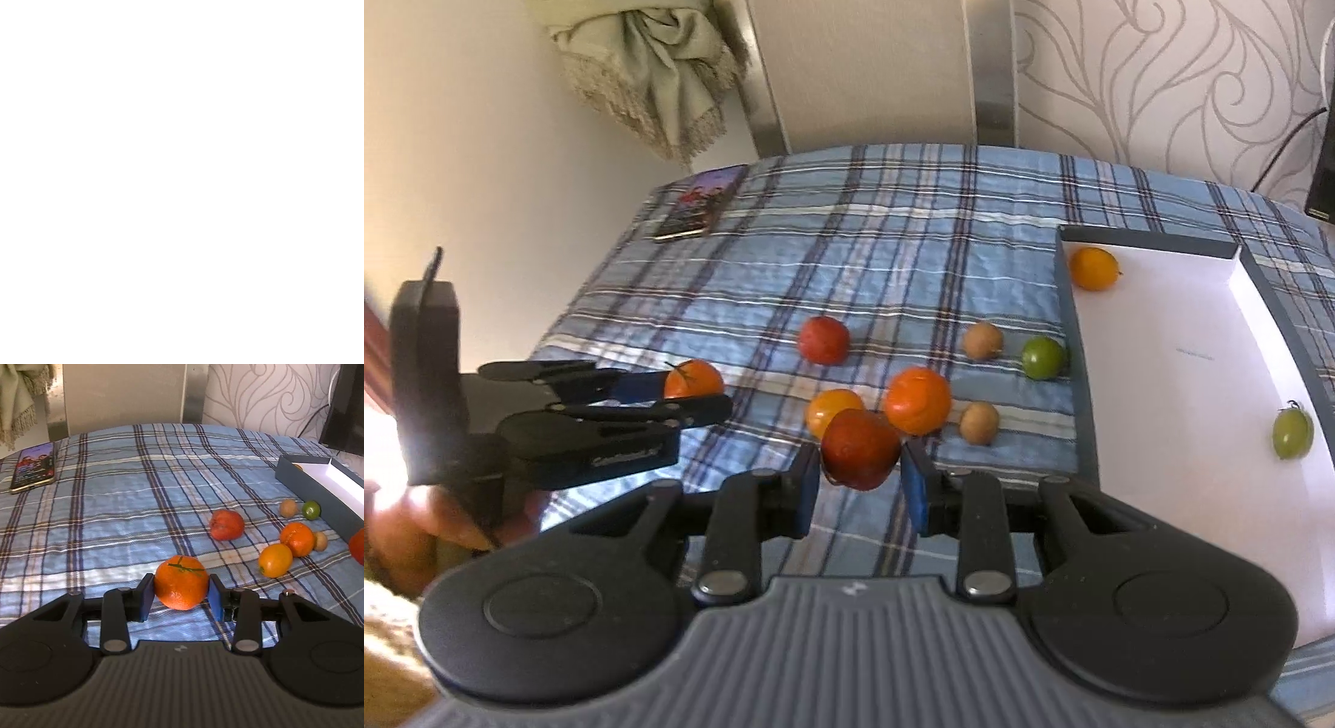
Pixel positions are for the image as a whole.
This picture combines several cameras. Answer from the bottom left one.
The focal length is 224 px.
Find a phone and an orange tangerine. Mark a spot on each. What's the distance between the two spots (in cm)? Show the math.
Phone: at (33, 467), depth ≈ 30.2 cm
Orange tangerine: at (181, 582), depth ≈ 13.4 cm
Difference in the image plane ≈ 28.0 cm
Depth difference = 30.2 − 13.4 = 16.8 cm
Straight-line distance = √(difference in the image plane² + depth difference²) = √(28.0² + 16.8²) = 32.7 cm
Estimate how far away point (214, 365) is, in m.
0.480
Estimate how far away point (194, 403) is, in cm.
49.2
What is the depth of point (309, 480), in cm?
28.6
